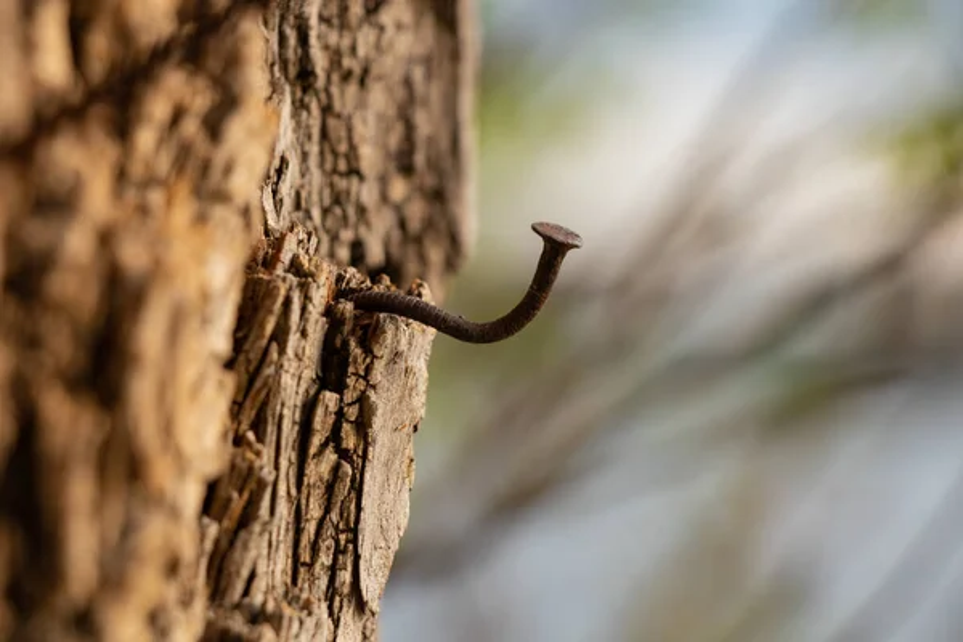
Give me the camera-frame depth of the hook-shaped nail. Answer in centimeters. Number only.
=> 30.0
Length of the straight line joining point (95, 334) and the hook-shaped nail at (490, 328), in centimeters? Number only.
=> 9.1
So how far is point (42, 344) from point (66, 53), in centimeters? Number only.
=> 4.2
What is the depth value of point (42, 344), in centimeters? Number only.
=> 22.6
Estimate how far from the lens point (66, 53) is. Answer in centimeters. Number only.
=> 23.4
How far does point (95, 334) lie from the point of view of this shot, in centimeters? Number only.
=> 22.8
